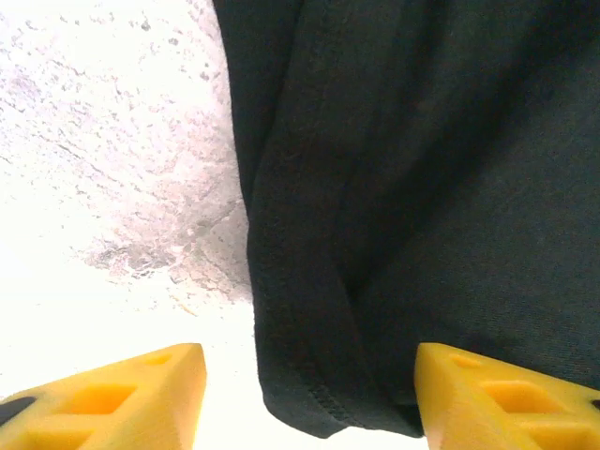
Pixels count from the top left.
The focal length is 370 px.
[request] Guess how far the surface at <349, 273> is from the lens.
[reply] Depth: 4.7 inches.
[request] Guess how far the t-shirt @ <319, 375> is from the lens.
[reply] Depth: 4.0 inches.
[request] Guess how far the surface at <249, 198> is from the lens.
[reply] Depth: 4.3 inches.
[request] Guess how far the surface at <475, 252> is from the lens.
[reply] Depth: 4.5 inches.
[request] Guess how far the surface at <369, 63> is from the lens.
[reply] Depth: 4.0 inches.
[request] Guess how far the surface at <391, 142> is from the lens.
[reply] Depth: 4.3 inches.
